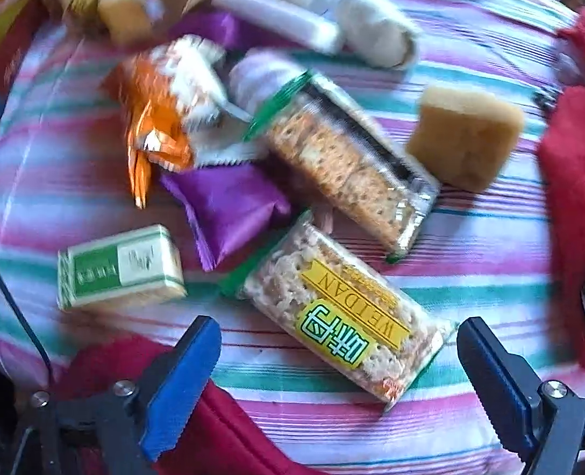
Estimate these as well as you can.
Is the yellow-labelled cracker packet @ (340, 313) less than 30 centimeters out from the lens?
yes

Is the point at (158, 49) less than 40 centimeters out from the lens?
yes

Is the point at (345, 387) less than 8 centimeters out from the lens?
no

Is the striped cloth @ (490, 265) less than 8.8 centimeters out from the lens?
no

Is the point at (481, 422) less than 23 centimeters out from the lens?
yes

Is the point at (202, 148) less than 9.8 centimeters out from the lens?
no

